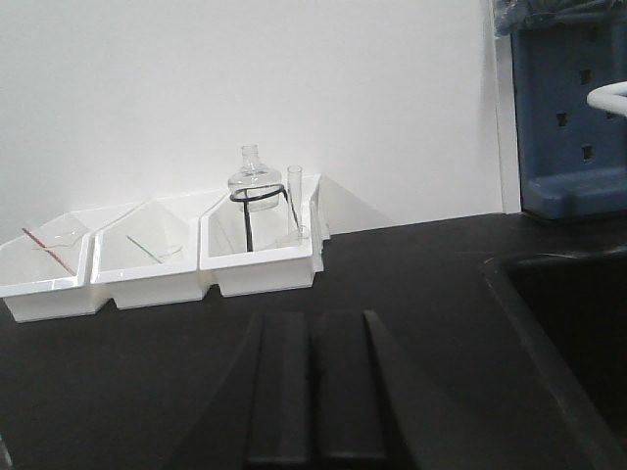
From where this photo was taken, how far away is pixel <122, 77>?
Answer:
81.3 cm
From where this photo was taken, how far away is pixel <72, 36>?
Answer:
80.0 cm
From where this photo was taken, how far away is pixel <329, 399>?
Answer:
8.4 cm
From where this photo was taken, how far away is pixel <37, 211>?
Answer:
90.3 cm
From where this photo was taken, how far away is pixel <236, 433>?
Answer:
7.4 cm
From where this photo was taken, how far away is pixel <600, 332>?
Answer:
58.4 cm
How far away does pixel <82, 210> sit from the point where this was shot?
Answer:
89.5 cm
